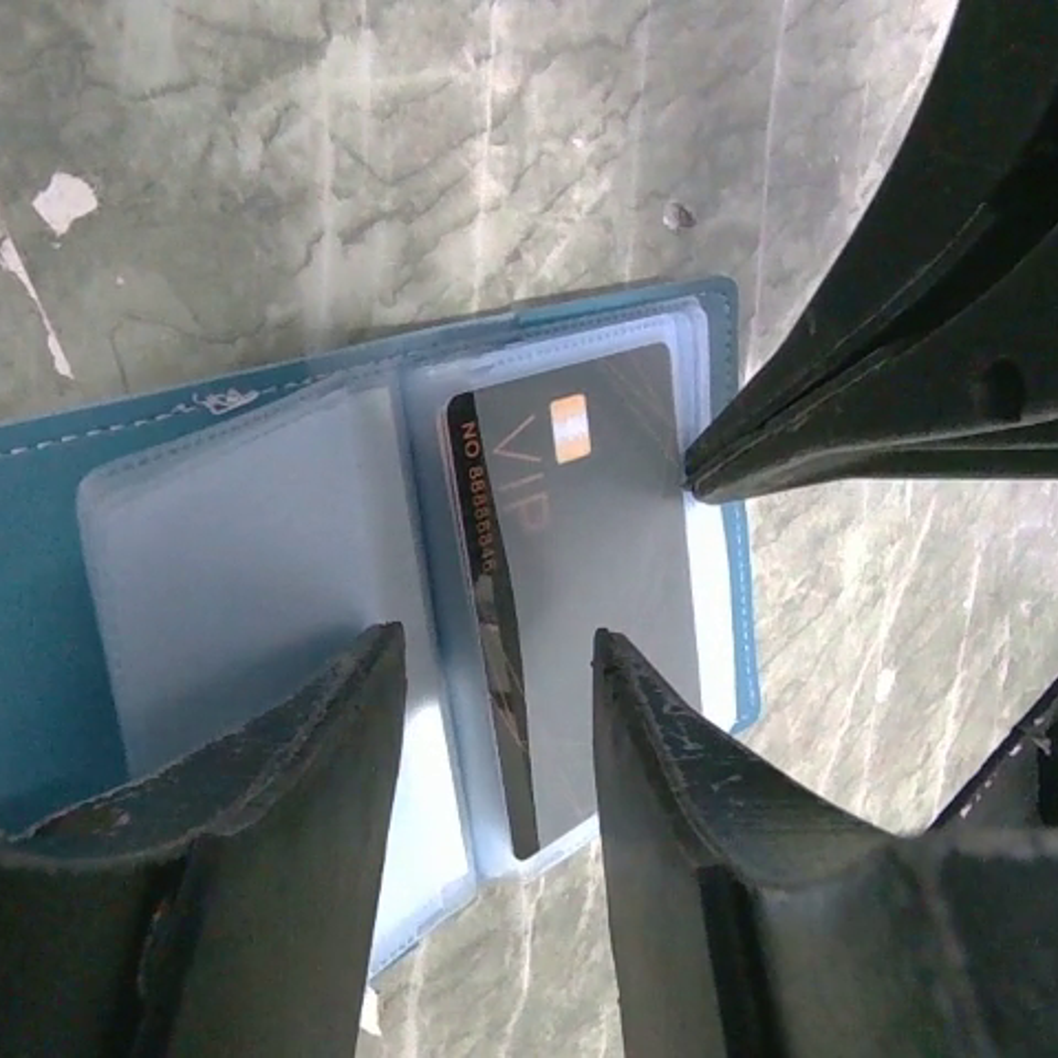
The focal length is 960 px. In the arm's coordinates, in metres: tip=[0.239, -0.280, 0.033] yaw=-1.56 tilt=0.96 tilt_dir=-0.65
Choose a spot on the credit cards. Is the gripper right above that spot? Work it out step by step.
Credit cards: pixel (607, 552)
Where the gripper would land: (438, 624)
Offset right in the image ≈ 0.035 m
Offset up in the image ≈ 0.009 m
Image right, in the arm's axes = (cos(yaw), sin(yaw)) = (cos(-1.56), sin(-1.56)) = (0.011, -1.000)
Image up, in the arm's axes = (-sin(yaw), cos(yaw)) = (1.000, 0.011)
Move = offset right × image right + offset up × image up = 0.035 × (0.011, -1.000) + 0.009 × (1.000, 0.011) = (0.009, -0.035) m
New position = tip + move = (0.239, -0.280) + (0.009, -0.035) = (0.248, -0.315) m
Length of the move = √(0.009² + (-0.035)²) = 0.036 m
Lined up (within 0.02 m)? 0.036 ≥ 0.02, so no
